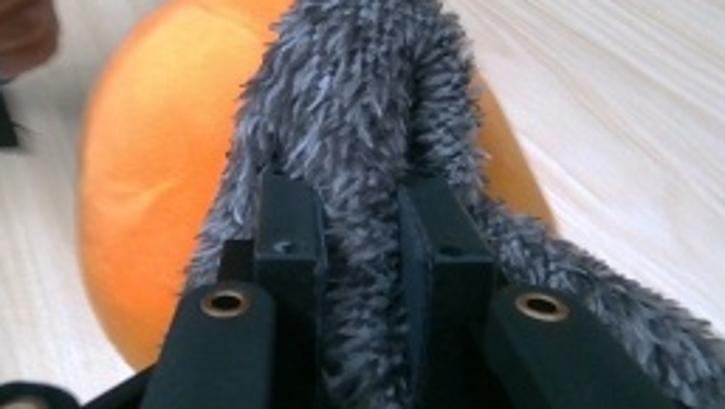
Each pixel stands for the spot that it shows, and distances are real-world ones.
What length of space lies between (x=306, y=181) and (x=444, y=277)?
1.10 inches

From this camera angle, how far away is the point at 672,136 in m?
0.248

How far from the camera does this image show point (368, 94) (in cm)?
9.5

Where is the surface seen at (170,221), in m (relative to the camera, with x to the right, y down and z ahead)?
(-0.039, 0.003, 0.121)

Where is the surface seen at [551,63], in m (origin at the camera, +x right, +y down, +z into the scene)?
(0.082, -0.063, 0.278)

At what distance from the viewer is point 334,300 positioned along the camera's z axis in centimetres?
8.5

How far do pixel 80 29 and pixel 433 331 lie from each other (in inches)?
13.51

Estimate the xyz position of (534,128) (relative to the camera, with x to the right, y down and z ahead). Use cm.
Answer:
(6.9, -3.2, 25.9)

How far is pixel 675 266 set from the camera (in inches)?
8.60

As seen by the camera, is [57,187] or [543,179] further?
[57,187]

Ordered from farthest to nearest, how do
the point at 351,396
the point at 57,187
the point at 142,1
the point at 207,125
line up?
1. the point at 142,1
2. the point at 57,187
3. the point at 207,125
4. the point at 351,396

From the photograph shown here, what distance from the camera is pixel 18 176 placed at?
28.1cm

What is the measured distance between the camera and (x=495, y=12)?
0.303 meters

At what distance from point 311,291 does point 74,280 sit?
0.668ft

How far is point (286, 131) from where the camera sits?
0.313 feet

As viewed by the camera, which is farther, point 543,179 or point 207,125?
point 543,179

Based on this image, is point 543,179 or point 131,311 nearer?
point 131,311

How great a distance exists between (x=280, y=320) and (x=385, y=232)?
2.3 centimetres

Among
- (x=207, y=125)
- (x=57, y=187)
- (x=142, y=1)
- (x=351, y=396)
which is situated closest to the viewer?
(x=351, y=396)

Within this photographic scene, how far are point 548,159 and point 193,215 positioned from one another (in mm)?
167

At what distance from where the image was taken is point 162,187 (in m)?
0.118

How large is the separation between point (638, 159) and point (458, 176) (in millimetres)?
167

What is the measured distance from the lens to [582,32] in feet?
0.939
